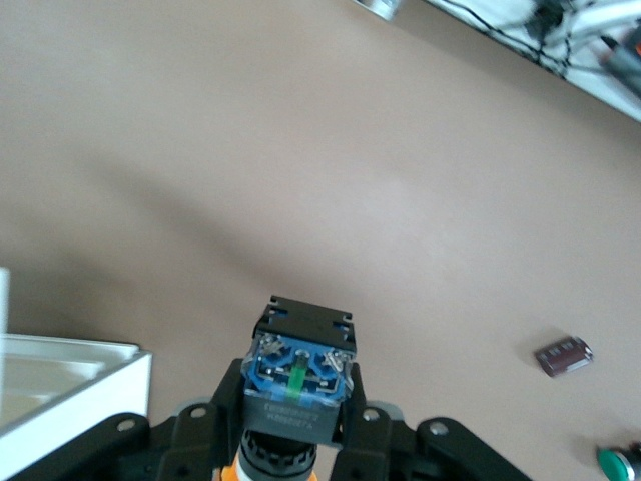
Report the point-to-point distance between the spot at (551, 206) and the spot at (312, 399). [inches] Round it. about 18 in
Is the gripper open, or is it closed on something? The gripper looks closed on an object.
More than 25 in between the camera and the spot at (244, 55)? no
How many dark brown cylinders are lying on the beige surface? There is one dark brown cylinder.
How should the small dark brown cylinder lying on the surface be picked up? Gently, around its curved sides.
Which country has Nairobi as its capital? Nairobi is the capital of Kenya.
